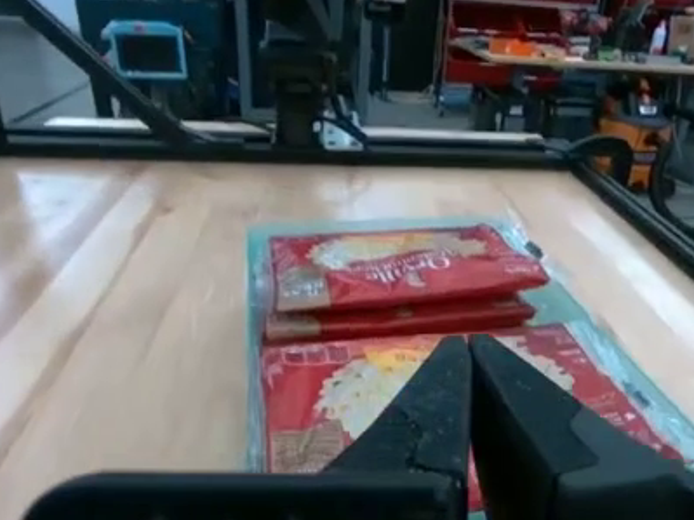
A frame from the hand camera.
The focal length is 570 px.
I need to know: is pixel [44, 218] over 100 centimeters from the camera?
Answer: Nope
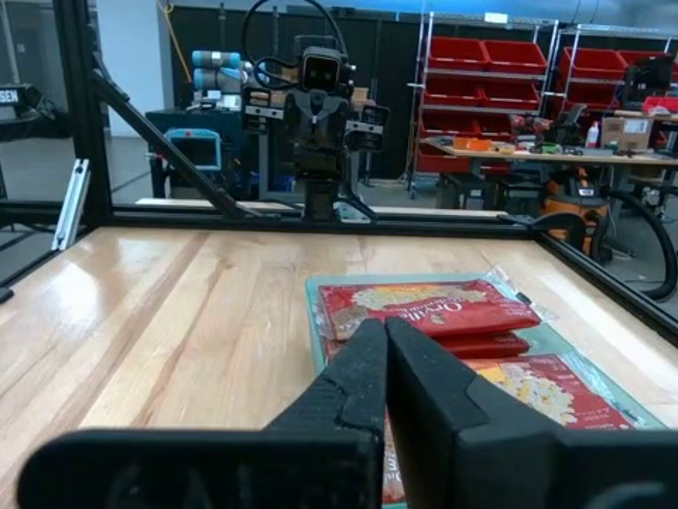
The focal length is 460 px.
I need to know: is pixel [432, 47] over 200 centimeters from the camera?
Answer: Yep
